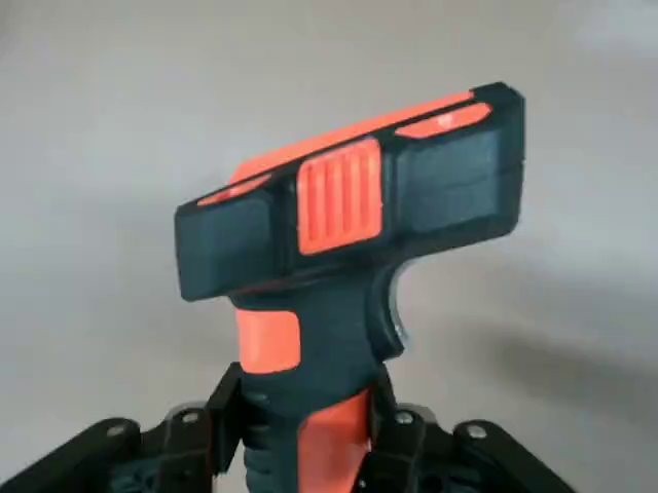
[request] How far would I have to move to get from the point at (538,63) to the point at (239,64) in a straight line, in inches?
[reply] Approximately 12.6 inches
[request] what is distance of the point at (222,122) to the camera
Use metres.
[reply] Approximately 0.456 metres
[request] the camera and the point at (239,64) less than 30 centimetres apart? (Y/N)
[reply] N
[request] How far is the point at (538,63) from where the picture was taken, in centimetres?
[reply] Approximately 40.2 centimetres
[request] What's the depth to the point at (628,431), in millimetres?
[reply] Approximately 406 millimetres
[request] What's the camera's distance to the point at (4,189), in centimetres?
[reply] Approximately 50.5 centimetres
